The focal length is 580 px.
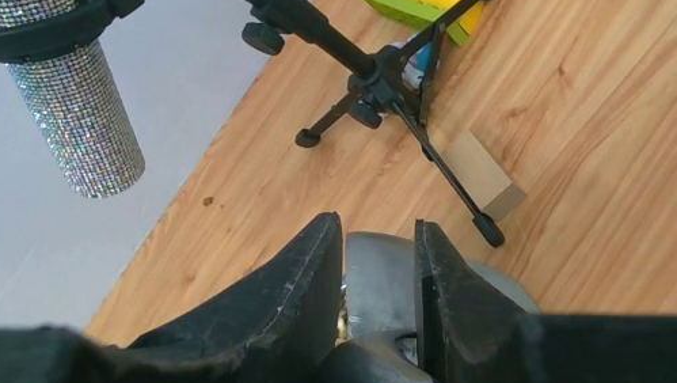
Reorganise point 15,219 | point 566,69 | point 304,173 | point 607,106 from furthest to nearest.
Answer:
point 15,219
point 304,173
point 566,69
point 607,106

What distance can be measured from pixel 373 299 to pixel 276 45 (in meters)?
0.203

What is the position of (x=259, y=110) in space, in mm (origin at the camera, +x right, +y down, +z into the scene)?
(-70, -74, 536)

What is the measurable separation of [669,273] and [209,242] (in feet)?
1.195

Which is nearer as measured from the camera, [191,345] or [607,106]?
[191,345]

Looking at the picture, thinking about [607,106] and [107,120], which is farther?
[607,106]

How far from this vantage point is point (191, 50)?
20.24 inches

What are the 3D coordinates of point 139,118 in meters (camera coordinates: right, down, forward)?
(-0.171, -0.064, 0.522)

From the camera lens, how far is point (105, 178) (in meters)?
0.303

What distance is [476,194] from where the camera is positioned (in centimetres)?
33.4

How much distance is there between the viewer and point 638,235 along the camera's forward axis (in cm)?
29.1

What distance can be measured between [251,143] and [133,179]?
0.217 m

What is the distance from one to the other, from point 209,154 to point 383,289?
457mm

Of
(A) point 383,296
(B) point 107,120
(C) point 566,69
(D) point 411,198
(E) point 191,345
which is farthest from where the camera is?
(D) point 411,198

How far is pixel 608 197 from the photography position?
30.7cm

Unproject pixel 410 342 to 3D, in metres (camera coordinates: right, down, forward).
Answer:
(0.014, 0.029, 0.112)

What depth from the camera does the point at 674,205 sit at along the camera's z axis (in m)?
0.283

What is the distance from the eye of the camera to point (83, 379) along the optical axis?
41 millimetres

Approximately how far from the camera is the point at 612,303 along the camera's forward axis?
0.289 metres

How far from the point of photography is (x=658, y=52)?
1.028 ft

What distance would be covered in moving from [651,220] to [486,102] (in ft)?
0.441

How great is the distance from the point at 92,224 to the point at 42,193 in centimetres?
5.3

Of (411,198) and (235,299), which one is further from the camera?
(411,198)
